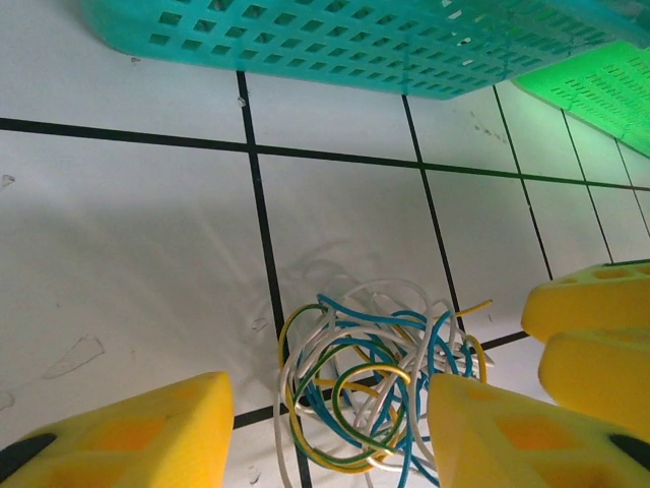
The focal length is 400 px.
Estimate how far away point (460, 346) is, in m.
0.188
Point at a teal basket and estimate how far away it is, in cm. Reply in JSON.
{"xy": [425, 48], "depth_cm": 16.0}
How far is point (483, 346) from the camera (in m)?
0.208
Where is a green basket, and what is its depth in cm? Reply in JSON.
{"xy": [601, 85], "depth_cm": 28.6}
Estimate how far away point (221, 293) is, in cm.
14.0
